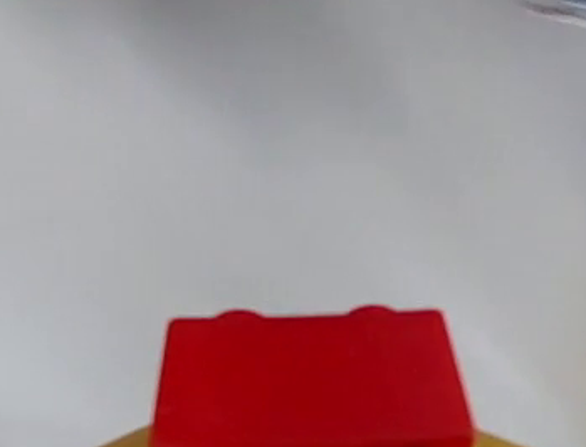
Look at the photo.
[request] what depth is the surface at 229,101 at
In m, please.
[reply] ~0.163 metres
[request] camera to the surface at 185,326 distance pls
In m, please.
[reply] ~0.077 metres
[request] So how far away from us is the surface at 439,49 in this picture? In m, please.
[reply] ~0.187 metres
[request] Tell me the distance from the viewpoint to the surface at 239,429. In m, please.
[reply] ~0.066 metres
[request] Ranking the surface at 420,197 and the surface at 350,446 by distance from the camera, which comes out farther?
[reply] The surface at 420,197
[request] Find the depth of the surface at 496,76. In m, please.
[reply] ~0.203 metres
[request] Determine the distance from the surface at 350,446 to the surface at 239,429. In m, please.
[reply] ~0.011 metres
